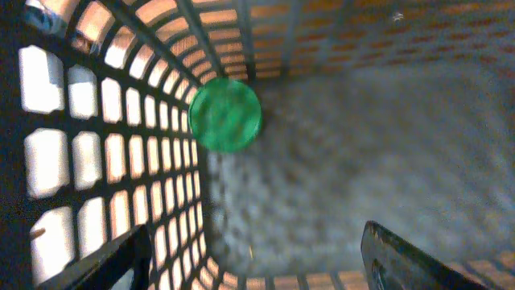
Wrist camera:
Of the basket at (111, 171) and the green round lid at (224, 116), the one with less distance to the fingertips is the basket.
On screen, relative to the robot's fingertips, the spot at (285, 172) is higher.
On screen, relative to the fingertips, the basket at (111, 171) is higher.
